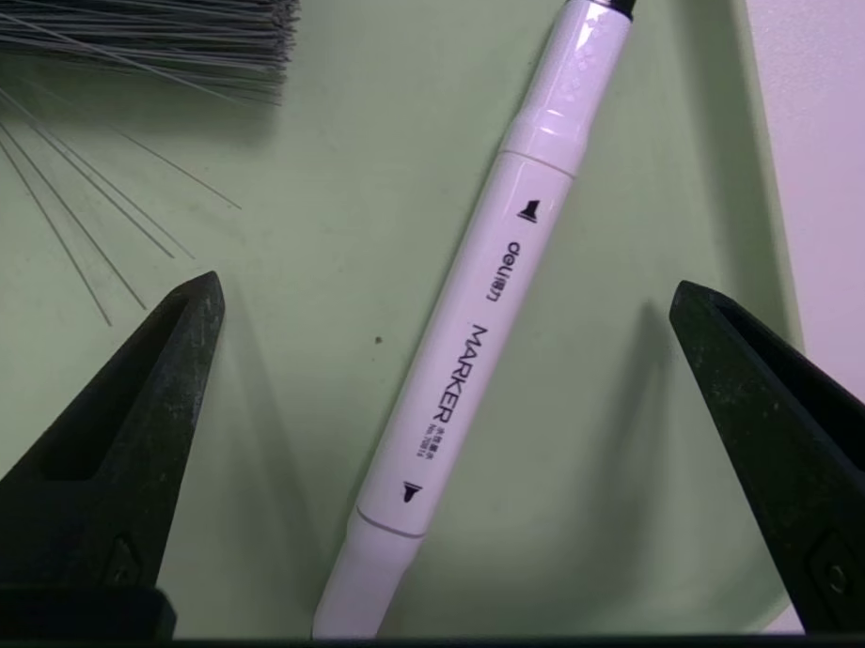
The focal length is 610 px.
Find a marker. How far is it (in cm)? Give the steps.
Location: (482, 320)
Edges: (437, 298), (511, 328)
Size in the image = sqrt((511 - 437)^2 + (328 - 298)^2) = 80 px
Real size ≈ 1.6 cm
Distance = focal length * real size / size in the image = 610 * 1.6 / 80 = 12.2 cm
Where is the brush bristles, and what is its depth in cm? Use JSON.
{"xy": [106, 19], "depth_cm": 9.8}
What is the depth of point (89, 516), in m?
0.07
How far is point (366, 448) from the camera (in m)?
0.14
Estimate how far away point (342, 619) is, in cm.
13.2
